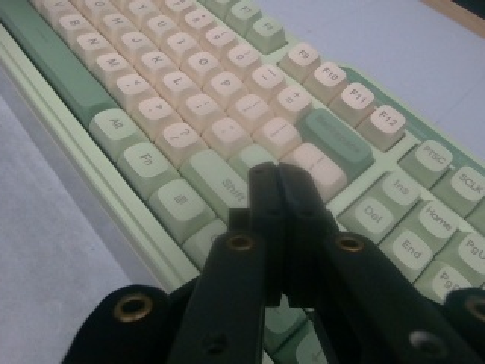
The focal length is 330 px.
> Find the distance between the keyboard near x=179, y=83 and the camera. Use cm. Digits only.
15.8
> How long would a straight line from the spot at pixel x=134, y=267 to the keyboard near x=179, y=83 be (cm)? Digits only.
8.7
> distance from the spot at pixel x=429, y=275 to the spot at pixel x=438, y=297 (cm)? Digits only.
0.9
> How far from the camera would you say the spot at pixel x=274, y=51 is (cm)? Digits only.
18.6
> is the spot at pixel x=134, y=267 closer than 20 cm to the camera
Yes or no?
yes
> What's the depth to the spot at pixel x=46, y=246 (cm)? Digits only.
13.6
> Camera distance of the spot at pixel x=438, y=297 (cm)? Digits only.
11.8
